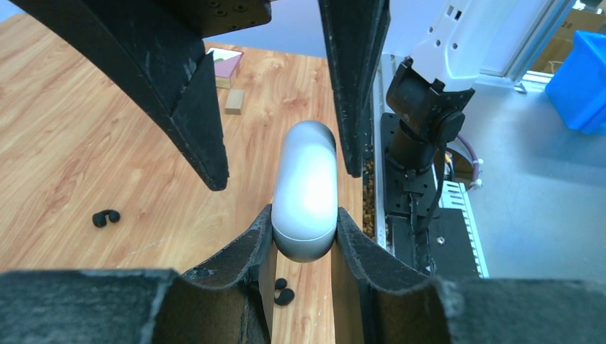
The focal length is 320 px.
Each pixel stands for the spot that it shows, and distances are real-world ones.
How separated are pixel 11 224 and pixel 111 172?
111mm

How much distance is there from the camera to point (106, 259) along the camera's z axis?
33.2 centimetres

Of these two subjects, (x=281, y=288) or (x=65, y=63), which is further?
(x=65, y=63)

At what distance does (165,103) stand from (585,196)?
56.9 cm

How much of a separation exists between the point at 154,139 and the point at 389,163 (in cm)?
33.4

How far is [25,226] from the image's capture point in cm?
34.8

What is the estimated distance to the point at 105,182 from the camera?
39.5cm

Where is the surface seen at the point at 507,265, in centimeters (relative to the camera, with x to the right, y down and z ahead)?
(24.2, 11.0, 36.3)

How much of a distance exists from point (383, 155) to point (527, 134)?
0.926 feet

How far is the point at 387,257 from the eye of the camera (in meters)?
0.088

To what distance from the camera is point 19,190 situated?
1.237ft

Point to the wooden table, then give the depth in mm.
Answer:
(60,128), 448 mm

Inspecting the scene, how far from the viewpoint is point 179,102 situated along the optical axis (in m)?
0.128

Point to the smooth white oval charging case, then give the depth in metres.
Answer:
[306,180], 0.114 metres

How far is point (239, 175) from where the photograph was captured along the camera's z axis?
42.0cm

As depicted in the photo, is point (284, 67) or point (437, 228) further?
point (284, 67)

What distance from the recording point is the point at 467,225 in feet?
1.294

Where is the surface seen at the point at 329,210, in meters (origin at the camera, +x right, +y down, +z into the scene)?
(0.009, 0.013, 0.109)

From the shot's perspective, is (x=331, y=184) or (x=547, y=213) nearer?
(x=331, y=184)
